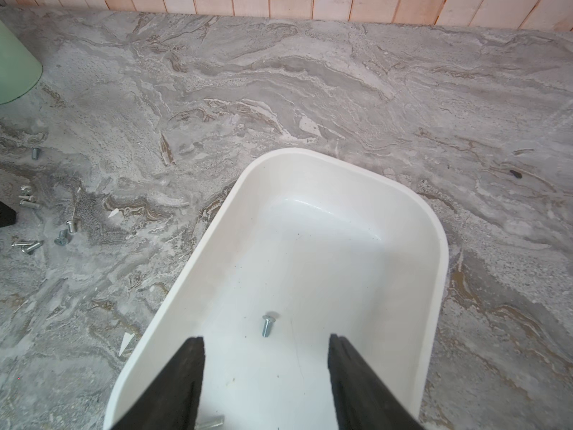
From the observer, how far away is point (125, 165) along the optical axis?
0.296 metres

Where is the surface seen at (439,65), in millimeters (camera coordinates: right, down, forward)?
(215, -198, 357)

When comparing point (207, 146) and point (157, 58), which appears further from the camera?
point (157, 58)

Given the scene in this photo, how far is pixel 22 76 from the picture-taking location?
33.9cm

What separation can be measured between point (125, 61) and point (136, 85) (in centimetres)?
7.0

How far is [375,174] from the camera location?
0.674 feet

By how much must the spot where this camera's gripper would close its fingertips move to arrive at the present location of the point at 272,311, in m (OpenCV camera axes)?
(-0.007, 0.034, 0.128)

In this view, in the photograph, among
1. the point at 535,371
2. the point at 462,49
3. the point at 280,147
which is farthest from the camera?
the point at 462,49

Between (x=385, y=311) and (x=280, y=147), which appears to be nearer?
(x=385, y=311)

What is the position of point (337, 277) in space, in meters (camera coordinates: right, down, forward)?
(0.047, 0.056, 0.237)

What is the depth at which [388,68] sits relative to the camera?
357 millimetres

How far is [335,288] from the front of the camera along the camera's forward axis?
0.233m

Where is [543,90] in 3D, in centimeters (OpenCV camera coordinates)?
(32.7, -14.8, 33.2)

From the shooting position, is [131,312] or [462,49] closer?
[131,312]

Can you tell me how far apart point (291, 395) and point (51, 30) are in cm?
69.5

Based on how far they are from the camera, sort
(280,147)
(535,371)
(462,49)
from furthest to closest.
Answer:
(462,49)
(280,147)
(535,371)

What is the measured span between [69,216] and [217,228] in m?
0.219

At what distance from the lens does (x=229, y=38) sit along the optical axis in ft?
1.306

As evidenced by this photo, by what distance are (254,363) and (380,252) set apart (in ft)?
0.500

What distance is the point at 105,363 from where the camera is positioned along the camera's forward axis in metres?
0.208

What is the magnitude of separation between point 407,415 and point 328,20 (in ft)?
1.666

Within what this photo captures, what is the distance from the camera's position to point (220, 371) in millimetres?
204

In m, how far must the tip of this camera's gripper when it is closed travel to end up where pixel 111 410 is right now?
0.123

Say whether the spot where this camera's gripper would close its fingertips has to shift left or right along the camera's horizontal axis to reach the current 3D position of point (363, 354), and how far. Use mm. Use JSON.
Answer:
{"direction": "right", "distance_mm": 71}

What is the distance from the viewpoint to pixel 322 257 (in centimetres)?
24.4

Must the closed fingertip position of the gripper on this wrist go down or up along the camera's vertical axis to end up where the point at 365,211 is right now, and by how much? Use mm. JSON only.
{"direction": "up", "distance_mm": 53}

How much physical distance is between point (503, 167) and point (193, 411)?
0.359m
